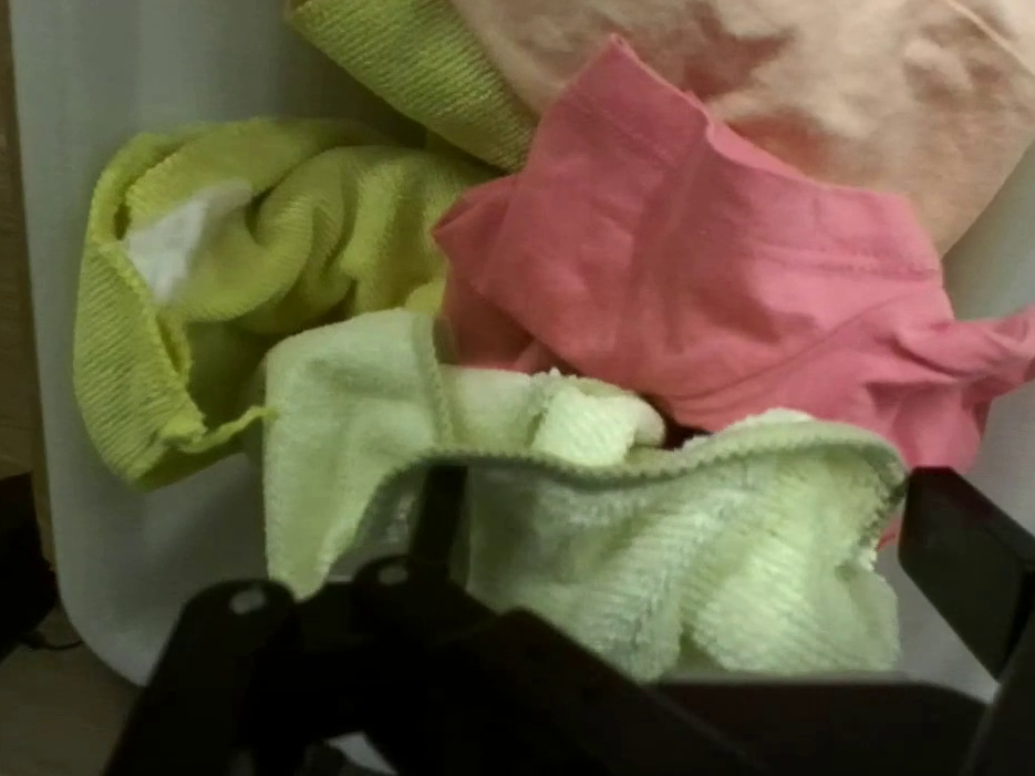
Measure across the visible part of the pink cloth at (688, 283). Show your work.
Physical span ≈ 12.8 cm
Edge pixels: (500, 179), (978, 443)
Span in the image = √((978 − 500)² + (443 − 179)²) = 546 px
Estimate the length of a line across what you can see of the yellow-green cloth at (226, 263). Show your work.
Physical span ≈ 10.4 cm
Edge pixels: (74, 370), (394, 146)
Span in the image = √((394 − 74)² + (370 − 146)²) = 391 px
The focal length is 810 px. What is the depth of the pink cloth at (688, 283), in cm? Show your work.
Distance from the camera = focal length × physical span / span in the image = 810 × 12.8 / 546 = 19.0 cm
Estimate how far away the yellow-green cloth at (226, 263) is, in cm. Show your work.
Distance from the camera = focal length × physical span / span in the image = 810 × 10.4 / 391 = 21.5 cm
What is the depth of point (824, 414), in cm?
16.5
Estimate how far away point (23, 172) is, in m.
0.19
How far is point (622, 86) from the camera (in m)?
0.17
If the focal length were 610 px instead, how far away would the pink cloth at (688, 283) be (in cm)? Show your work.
Distance from the camera = focal length × physical span / span in the image = 610 × 12.8 / 546 = 14.3 cm
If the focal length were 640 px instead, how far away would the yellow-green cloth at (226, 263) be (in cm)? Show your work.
Distance from the camera = focal length × physical span / span in the image = 640 × 10.4 / 391 = 17.0 cm
